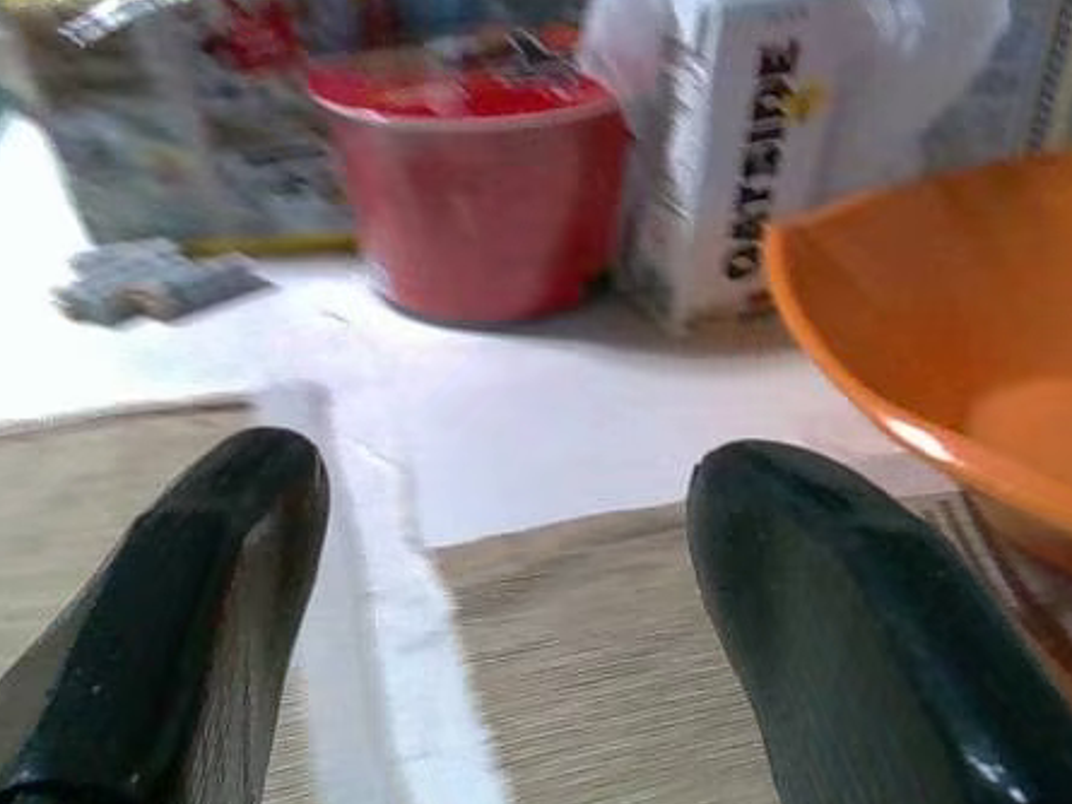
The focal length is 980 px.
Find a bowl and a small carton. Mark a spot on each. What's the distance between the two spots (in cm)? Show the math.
Bowl: at (1068, 371), depth ≈ 29.5 cm
Small carton: at (747, 97), depth ≈ 28.7 cm
Gap in the image plane ≈ 12.8 cm
Depth gap = 29.5 - 28.7 = 0.8 cm
Total distance = sqrt(gap in the image plane^2 + depth gap^2) = sqrt(12.8^2 + 0.8^2) = 12.8 cm
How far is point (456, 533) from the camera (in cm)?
26.6
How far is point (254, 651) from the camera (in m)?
0.078
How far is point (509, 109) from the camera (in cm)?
30.5
